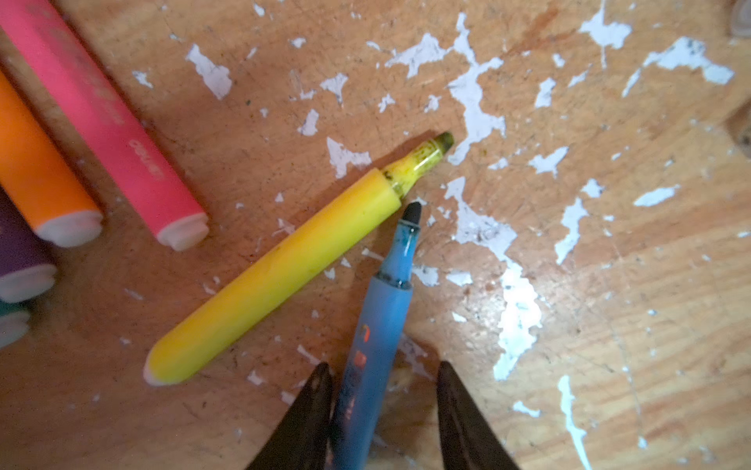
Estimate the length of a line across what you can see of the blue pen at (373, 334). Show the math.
Physical span ≈ 1.4 cm
Edge pixels: (356, 330), (398, 342)
Apparent span = √((398 - 356)² + (342 - 330)²) = 44 px
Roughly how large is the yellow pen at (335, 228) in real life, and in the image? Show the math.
Physical span ≈ 12.3 cm
Edge pixels: (146, 381), (451, 135)
Apparent span = √((451 - 146)² + (381 - 135)²) = 392 px
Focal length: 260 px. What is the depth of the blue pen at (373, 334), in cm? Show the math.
Depth = focal length × physical span / apparent span = 260 × 1.4 / 44 = 8.3 cm
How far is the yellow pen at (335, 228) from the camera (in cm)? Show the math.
Depth = focal length × physical span / apparent span = 260 × 12.3 / 392 = 8.2 cm
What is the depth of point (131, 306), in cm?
9.7
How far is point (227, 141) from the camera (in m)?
0.095
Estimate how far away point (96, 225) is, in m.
0.092
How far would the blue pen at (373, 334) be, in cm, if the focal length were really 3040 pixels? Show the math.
Depth = focal length × physical span / apparent span = 3040 × 1.4 / 44 = 96.7 cm
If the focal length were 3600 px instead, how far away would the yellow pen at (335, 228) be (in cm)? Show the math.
Depth = focal length × physical span / apparent span = 3600 × 12.3 / 392 = 113.0 cm
